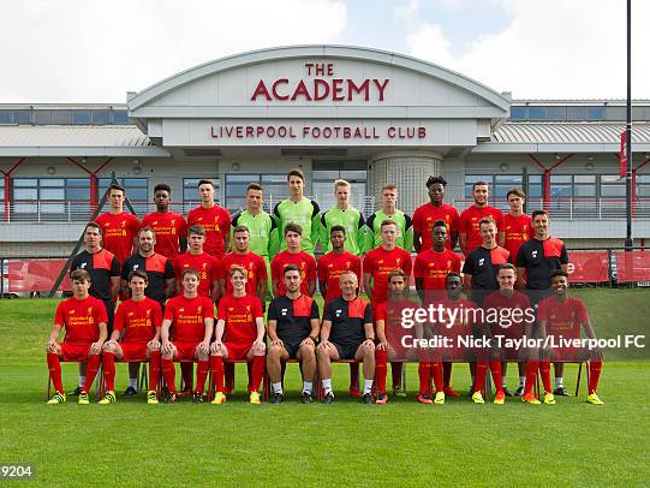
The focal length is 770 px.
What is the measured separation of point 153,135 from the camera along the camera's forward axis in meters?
27.7

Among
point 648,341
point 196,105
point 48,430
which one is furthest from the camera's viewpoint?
point 196,105

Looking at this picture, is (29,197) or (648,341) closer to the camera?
(648,341)

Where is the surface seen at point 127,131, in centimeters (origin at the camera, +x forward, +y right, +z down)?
(3358, -858, -489)

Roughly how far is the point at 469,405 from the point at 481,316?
0.96 metres

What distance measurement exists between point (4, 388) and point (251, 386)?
11.2ft

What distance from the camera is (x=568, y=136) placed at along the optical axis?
30616mm

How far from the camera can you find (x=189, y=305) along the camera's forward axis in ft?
27.0

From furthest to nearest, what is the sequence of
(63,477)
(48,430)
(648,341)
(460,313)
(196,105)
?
(196,105) → (648,341) → (460,313) → (48,430) → (63,477)

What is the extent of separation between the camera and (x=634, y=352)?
48.8 feet

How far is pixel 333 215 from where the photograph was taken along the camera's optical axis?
30.6ft

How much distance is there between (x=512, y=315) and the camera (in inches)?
323

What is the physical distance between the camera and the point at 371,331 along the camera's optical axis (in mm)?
8081

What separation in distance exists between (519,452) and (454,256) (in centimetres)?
339

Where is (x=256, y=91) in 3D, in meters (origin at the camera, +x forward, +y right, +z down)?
(27.88, -2.47, -5.49)

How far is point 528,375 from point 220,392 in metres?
3.25

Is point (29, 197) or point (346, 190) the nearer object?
point (346, 190)

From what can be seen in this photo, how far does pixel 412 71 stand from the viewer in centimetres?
2799

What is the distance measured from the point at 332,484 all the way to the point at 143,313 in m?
4.25

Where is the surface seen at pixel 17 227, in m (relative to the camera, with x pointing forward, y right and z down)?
(28.84, -11.51, -0.61)

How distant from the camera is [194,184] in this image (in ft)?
99.0

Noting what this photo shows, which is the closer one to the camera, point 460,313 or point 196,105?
point 460,313

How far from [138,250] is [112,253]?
0.54 meters
